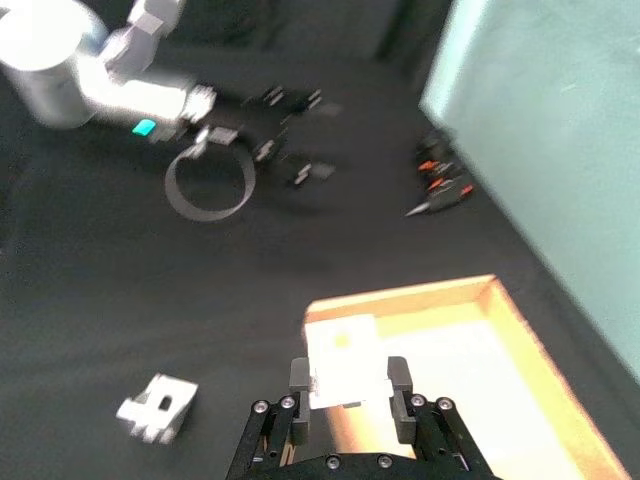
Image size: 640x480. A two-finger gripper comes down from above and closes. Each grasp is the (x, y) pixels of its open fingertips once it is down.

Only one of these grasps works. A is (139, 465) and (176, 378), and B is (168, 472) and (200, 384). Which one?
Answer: A

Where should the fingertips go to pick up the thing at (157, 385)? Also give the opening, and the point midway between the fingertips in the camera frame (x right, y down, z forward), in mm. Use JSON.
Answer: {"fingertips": [[136, 378], [186, 451]], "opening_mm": 68, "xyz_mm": [-117, 128, 288]}

